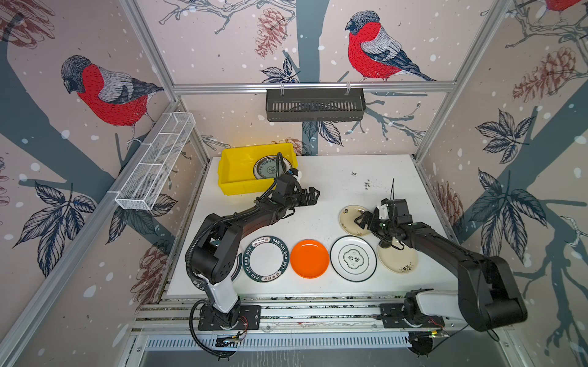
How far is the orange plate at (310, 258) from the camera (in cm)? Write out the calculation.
Edges: (296, 272), (323, 244)
Real size ≈ 14.9 cm
Size in pixels = √((323 - 296)² + (272 - 244)²) = 39 px
Focal length ≈ 220 px
Depth = focal length × real size / size in pixels = 220 × 14.9 / 39 = 84.1 cm
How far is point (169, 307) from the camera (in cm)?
77.6
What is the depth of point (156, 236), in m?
0.871
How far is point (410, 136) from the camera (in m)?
1.203
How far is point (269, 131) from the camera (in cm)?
116.6
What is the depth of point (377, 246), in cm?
89.7
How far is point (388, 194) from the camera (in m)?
1.084
